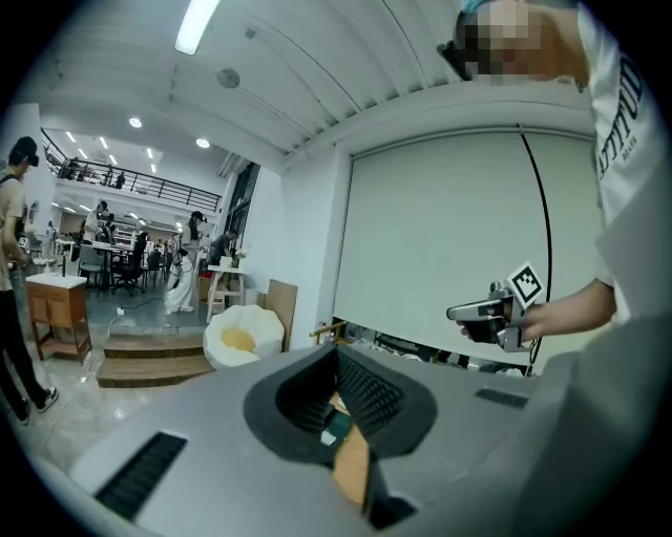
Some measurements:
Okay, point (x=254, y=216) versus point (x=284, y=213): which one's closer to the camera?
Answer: point (x=284, y=213)
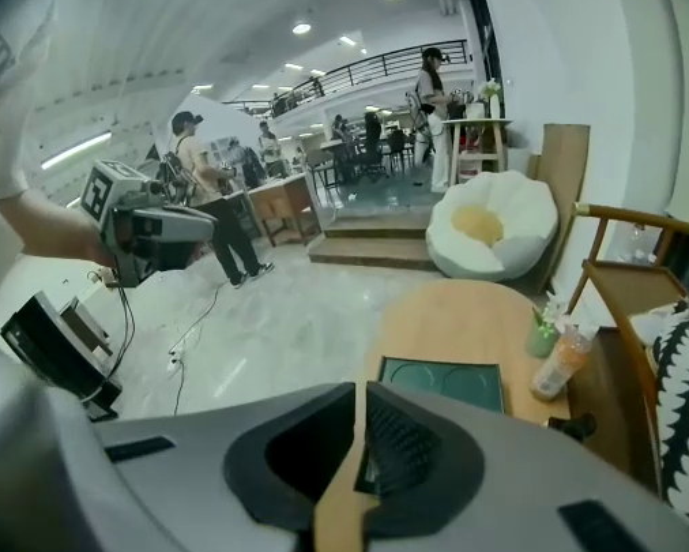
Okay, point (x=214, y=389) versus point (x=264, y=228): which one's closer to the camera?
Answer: point (x=214, y=389)
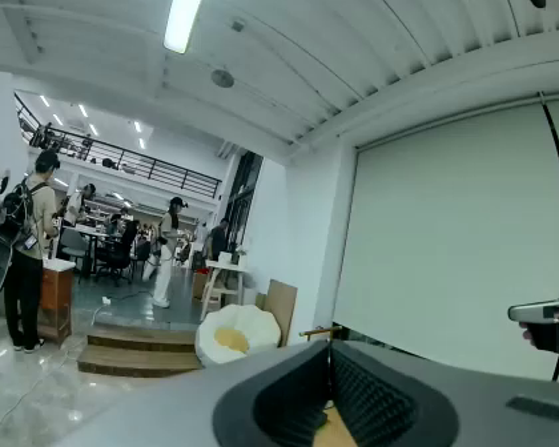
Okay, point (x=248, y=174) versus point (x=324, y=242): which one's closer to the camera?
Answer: point (x=324, y=242)
